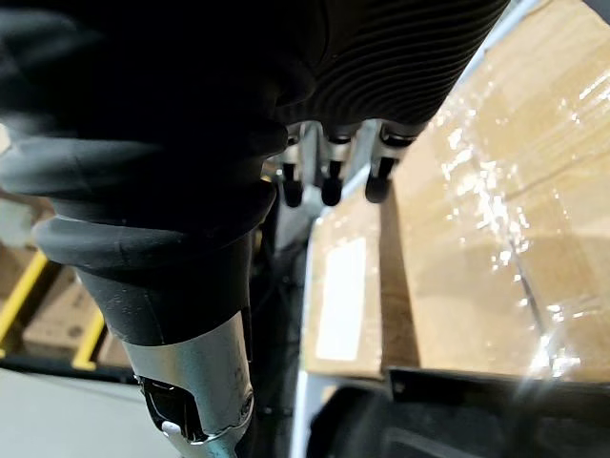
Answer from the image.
Q: Could you estimate how far the point at (275, 88) is from the camera in mm? Return JSON.
A: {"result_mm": 62}
Q: i need the depth for the point at (338, 156)
Measure in mm. Return JSON.
A: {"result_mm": 159}
Q: The point at (211, 419) closer than 160 millimetres to the lens? Return JSON.
A: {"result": true}
Q: When you look at this picture and think about how far things are from the camera, which would you say is nearer, the point at (75, 151) or the point at (459, 52)? Return JSON.
A: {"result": "point at (75, 151)"}
Q: distance from camera to the point at (390, 53) in mm? Return JSON.
A: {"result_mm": 71}
Q: Compute the depth of the point at (330, 23) in camera coordinates. Measure in mm. Return JSON.
A: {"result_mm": 60}
